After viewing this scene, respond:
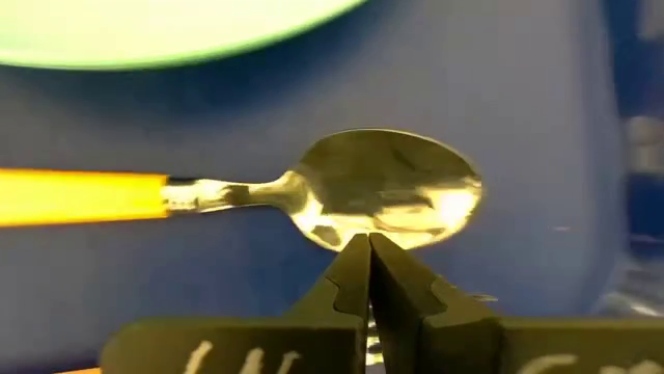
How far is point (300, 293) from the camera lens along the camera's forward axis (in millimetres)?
115

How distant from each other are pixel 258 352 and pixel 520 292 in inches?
4.90

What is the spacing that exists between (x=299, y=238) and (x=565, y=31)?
0.136 metres

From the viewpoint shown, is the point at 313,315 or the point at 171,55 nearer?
the point at 313,315

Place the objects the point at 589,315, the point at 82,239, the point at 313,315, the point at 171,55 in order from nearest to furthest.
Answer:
1. the point at 313,315
2. the point at 171,55
3. the point at 82,239
4. the point at 589,315

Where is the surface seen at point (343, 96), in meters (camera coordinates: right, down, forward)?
(0.004, -0.033, 0.121)

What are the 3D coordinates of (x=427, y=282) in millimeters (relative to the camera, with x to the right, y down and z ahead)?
(20, 20, 70)

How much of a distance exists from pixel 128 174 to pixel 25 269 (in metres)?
0.042

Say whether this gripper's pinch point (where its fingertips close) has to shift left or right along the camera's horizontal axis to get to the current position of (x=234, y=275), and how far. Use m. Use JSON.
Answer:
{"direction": "left", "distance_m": 0.043}

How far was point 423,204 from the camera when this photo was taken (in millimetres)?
117

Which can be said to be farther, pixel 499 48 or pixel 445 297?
pixel 499 48

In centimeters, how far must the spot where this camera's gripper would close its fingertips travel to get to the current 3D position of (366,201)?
1.6

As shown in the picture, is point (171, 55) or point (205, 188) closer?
point (171, 55)

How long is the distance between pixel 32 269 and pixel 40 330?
19mm

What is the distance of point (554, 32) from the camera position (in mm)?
135

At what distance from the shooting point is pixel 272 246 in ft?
0.376

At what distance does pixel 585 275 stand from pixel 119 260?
0.172m

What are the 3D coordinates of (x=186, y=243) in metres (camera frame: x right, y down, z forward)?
(-0.049, 0.018, 0.111)

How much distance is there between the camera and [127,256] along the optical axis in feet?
0.354

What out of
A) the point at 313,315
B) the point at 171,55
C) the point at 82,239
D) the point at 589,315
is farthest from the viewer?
the point at 589,315

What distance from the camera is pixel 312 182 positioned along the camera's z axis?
11.4cm

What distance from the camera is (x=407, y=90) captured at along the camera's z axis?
0.125 m

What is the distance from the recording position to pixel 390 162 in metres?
0.116

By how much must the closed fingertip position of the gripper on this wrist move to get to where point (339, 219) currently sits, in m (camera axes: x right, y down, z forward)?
(-0.008, -0.008, 0.006)

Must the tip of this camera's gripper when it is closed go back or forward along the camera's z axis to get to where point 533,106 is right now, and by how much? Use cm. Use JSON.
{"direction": "forward", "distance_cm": 2.3}

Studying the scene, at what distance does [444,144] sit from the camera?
125 mm

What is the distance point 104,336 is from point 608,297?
0.603 ft
